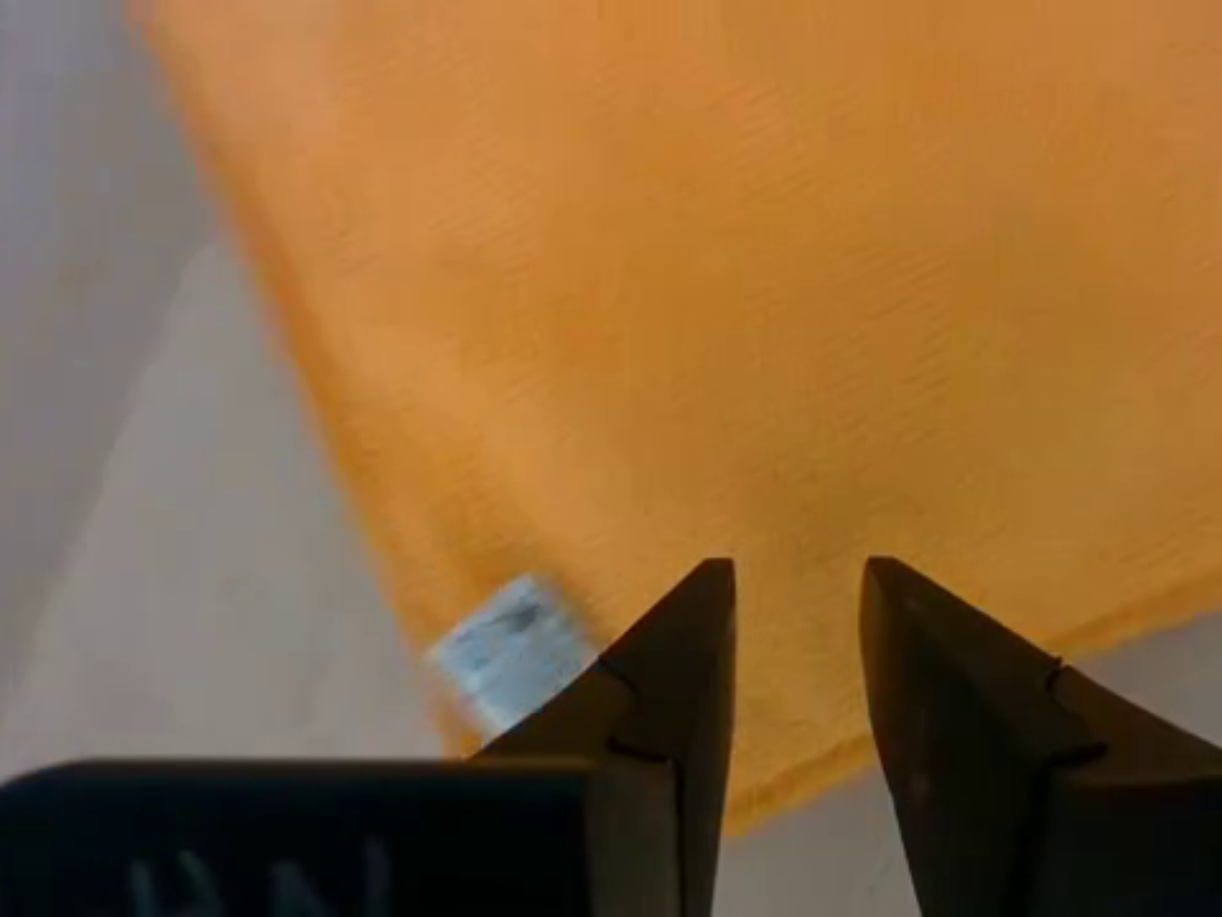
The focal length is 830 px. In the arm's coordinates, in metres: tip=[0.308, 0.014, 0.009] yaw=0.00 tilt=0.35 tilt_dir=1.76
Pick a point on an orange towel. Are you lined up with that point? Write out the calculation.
Orange towel: pixel (1001, 291)
Spot straight below the gripper: (786, 587)
Gap right in the picture ≈ 0.032 m
Gap up in the picture ≈ 0.045 m
Picture right, in the arm's axes = (cos(yaw), sin(yaw)) = (cos(0.00), sin(0.00)) = (1.000, 0.000)
Picture up, in the arm's axes = (-sin(yaw), cos(yaw)) = (0.000, 1.000)
Move = gap right · picture right + gap up · picture up = 0.032 · (1.000, 0.000) + 0.045 · (0.000, 1.000) = (0.032, 0.045) m
Target = tip + move = (0.308, 0.014) + (0.032, 0.045) = (0.340, 0.059) m
Length of the move = √(0.032² + 0.045²) = 0.055 m
Lined up (within 0.02 m)? 0.055 ≥ 0.02, so no
